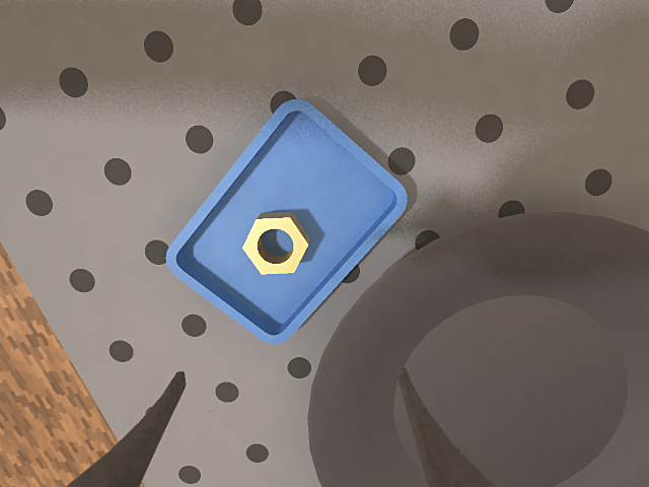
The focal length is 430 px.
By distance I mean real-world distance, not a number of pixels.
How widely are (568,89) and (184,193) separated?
0.224 meters

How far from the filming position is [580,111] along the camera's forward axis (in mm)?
242

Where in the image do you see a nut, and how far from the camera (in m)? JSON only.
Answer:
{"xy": [272, 260], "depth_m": 0.250}

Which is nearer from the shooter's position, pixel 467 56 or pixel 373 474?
pixel 467 56

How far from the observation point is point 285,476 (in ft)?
1.006

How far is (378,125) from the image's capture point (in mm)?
244

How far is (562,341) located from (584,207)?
3.37 inches

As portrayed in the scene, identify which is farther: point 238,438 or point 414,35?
point 238,438

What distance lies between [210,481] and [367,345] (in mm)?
158

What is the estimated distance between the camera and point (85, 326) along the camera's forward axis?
0.276 metres

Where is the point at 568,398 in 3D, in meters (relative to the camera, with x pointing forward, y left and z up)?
(0.286, -0.161, -0.102)

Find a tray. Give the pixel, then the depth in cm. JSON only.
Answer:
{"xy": [298, 187], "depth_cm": 25.0}

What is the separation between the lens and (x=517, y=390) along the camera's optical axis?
0.284 m

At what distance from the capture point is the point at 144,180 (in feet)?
0.826

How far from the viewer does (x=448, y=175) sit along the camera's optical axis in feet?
0.824

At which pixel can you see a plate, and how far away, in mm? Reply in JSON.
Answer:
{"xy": [497, 358], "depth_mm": 278}

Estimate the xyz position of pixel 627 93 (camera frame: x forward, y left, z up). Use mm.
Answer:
(239, -168, 83)

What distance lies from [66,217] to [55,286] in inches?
1.80

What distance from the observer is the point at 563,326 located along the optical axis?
27.2 cm

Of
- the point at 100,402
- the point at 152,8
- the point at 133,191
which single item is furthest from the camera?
the point at 100,402
